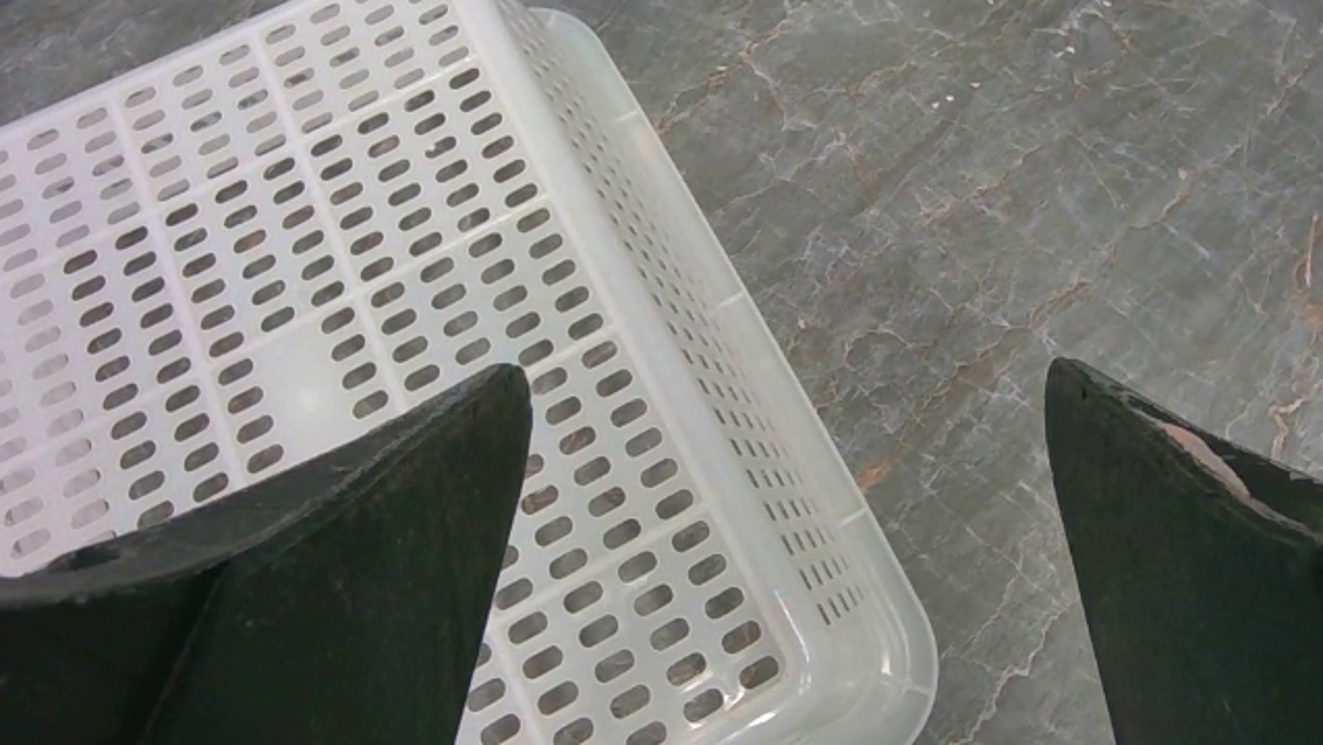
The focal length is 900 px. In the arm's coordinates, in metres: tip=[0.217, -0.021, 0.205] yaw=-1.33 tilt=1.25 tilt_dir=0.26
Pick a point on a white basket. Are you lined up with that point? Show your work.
White basket: pixel (305, 225)
Where the gripper would land if lowered straight down: (814, 500)
Offset right in the picture: about -0.149 m
Offset up in the picture: about 0.074 m
Picture right, in the arm's axes = (cos(yaw), sin(yaw)) = (cos(-1.33), sin(-1.33)) = (0.238, -0.971)
Picture up, in the arm's axes = (-sin(yaw), cos(yaw)) = (0.971, 0.238)
Move = offset right * picture right + offset up * picture up = -0.149 * (0.238, -0.971) + 0.074 * (0.971, 0.238) = (0.036, 0.162) m
Target = tip + move = (0.217, -0.021) + (0.036, 0.162) = (0.253, 0.141) m
Distance to move = sqrt(0.036^2 + 0.162^2) = 0.166 m
Lined up (within 0.02 m)? 0.166 >= 0.02, so no
